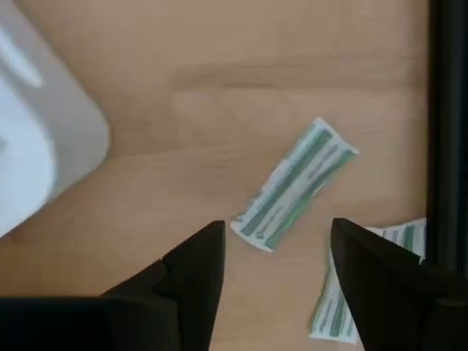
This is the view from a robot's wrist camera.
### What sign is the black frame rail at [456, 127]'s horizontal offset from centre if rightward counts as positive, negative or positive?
Positive

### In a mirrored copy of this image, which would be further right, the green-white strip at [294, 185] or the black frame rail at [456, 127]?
The green-white strip

